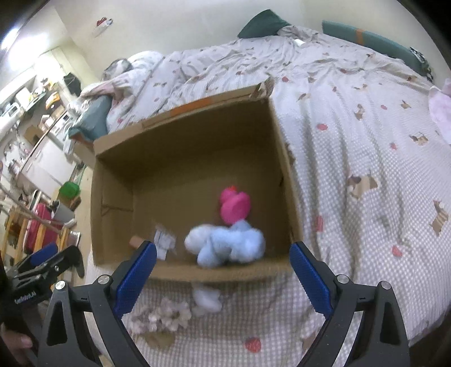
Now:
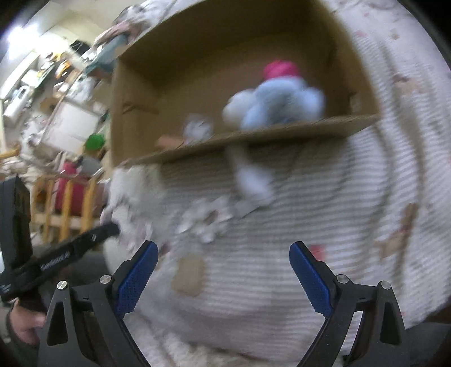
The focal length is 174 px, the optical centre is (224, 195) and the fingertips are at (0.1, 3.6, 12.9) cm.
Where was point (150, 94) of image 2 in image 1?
[125, 191]
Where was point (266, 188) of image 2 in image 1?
[216, 302]
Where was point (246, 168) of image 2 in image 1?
[200, 290]
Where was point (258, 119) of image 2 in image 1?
[210, 259]
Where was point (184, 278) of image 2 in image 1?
[156, 341]
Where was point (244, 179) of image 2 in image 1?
[199, 298]
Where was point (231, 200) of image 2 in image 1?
[190, 304]
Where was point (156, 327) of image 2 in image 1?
out of view
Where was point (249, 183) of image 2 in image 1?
[203, 302]
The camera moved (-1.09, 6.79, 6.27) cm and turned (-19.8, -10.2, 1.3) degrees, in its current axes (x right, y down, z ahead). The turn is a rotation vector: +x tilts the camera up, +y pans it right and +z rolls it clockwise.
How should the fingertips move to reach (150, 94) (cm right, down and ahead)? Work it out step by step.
In image 1: (125, 191)
Lens distortion: too large to triangulate
Depth ≈ 23.9 cm
Right of the camera ≈ -12.6 cm
Down from the camera ≈ -17.2 cm
Offset = (right, down, depth) - fingertips = (-12.6, -17.2, 23.9) - (0.1, 3.6, 12.9) = (-12.7, -20.8, 11.0) cm
Is that point where the fingertips would close? no
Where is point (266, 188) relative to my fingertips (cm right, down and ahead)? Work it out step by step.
In image 1: (216, 302)
Lens distortion: too large to triangulate
Depth ≈ 15.0 cm
Right of the camera = (x - centre x) × depth / focal length = (266 - 224) × 15.0 / 174 = 3.6 cm
Down from the camera = (y - centre y) × depth / focal length = (188 - 195) × 15.0 / 174 = -0.6 cm
Offset = (right, down, depth) - fingertips = (3.6, -0.6, 15.0) - (0.1, 3.6, 12.9) = (3.5, -4.2, 2.1) cm
Is that point where the fingertips would close? no
